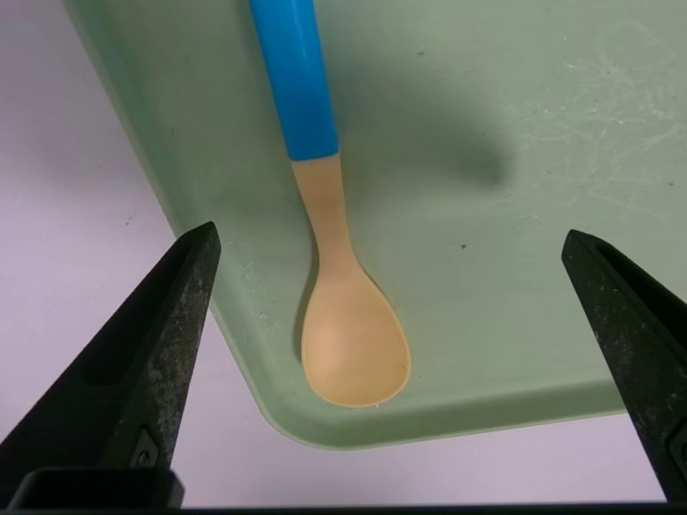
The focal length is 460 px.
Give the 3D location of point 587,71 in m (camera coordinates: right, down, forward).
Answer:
(0.069, -0.053, 0.128)

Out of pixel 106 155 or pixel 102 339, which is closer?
pixel 102 339

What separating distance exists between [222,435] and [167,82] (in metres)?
0.16

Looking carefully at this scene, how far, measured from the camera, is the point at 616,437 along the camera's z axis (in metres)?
0.21

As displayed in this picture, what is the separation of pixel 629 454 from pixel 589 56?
7.67 inches

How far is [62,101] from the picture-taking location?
139mm

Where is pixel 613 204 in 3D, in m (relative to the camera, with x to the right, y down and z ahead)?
(0.090, -0.017, 0.150)

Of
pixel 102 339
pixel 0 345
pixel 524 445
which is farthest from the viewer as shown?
pixel 524 445

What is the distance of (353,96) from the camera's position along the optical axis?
5.26 inches

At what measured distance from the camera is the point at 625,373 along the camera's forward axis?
9.4 centimetres

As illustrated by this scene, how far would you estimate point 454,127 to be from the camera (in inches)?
5.42

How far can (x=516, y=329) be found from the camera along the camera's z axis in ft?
0.58

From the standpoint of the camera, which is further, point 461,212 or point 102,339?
point 461,212

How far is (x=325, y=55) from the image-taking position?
0.13m

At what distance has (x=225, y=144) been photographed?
142mm

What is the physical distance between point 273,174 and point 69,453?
3.93 inches

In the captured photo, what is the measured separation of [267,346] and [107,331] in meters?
0.10

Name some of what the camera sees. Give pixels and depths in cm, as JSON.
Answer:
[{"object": "blue handle", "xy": [295, 78], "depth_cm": 11.6}, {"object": "spoon bowl", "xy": [351, 343], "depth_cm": 17.4}]
